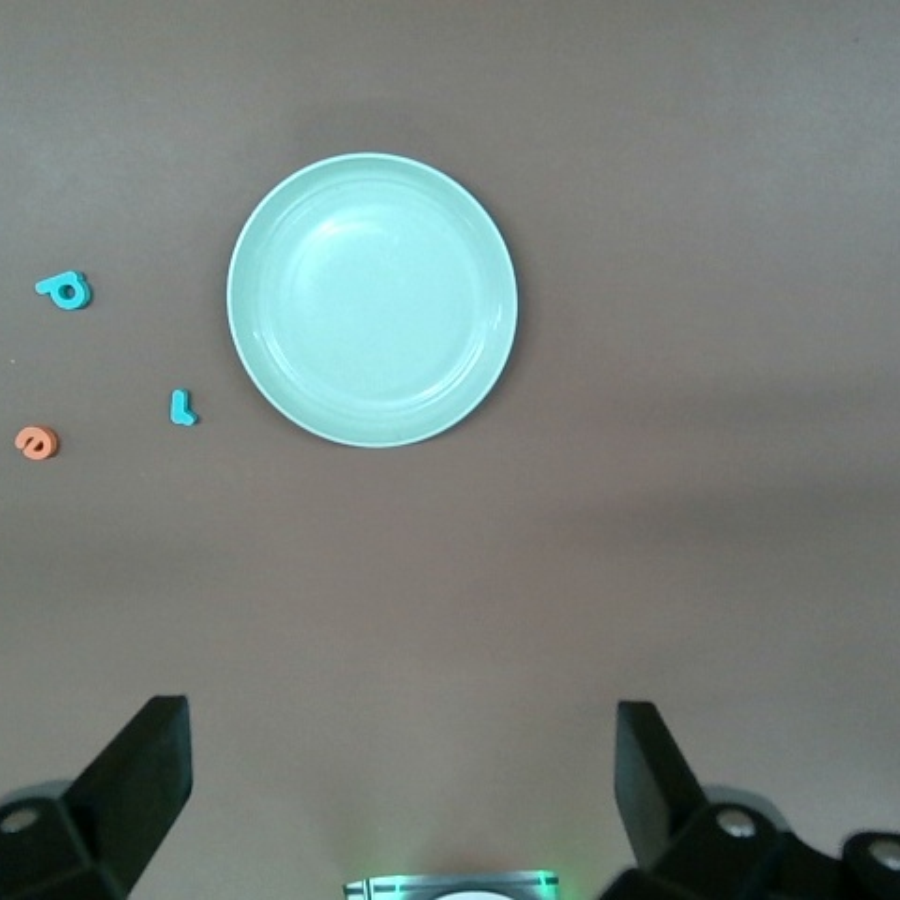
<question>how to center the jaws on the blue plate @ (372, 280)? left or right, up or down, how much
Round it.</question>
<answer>left: 5 centimeters; up: 14 centimeters</answer>
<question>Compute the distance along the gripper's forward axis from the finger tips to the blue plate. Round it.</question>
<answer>around 37 centimeters</answer>
